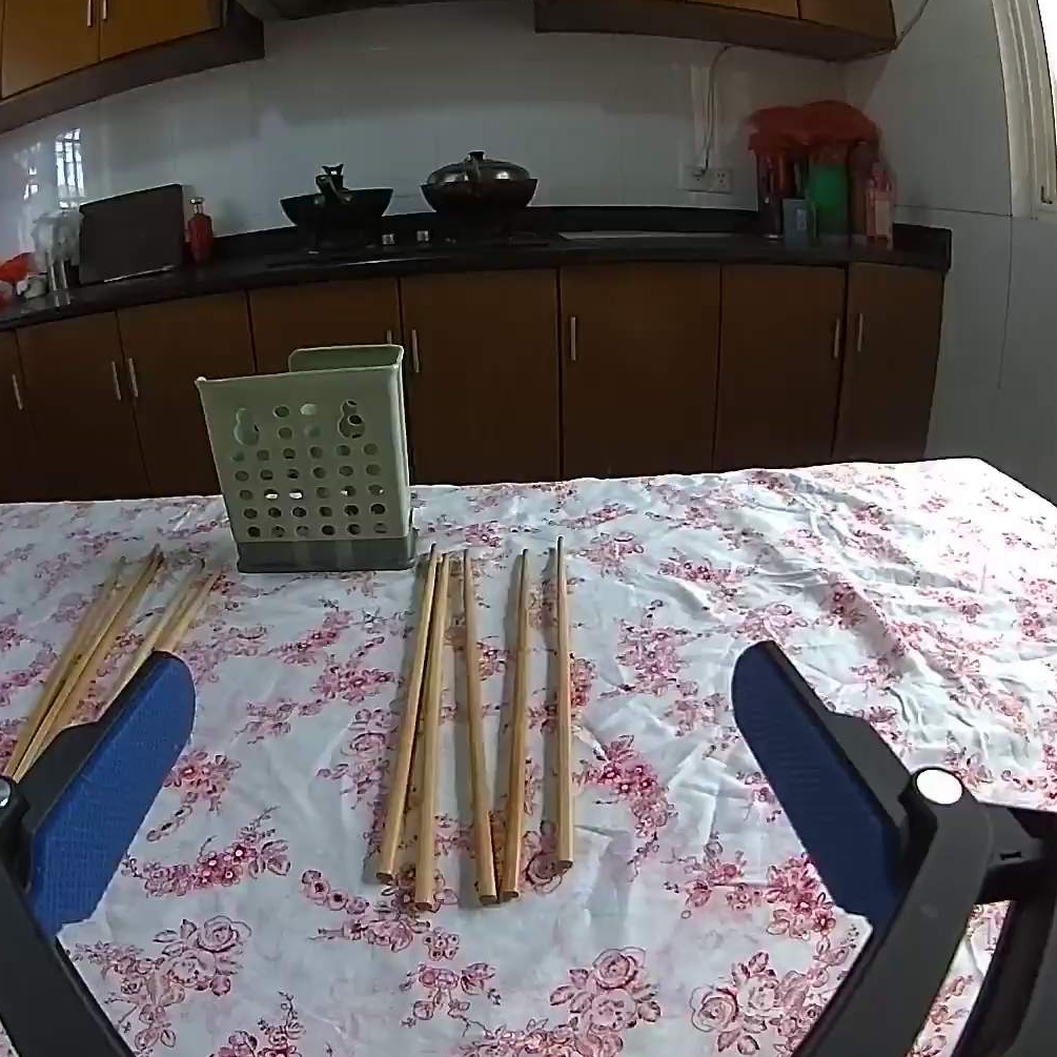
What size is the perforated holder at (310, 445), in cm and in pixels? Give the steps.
True size ≈ 15.5 cm
Edges: (298, 349), (314, 570)
Size in the image = √((314 - 298)² + (570 - 349)²) = 222 px
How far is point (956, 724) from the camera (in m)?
0.24
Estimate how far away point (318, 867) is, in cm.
21.8
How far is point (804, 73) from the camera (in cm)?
172.0
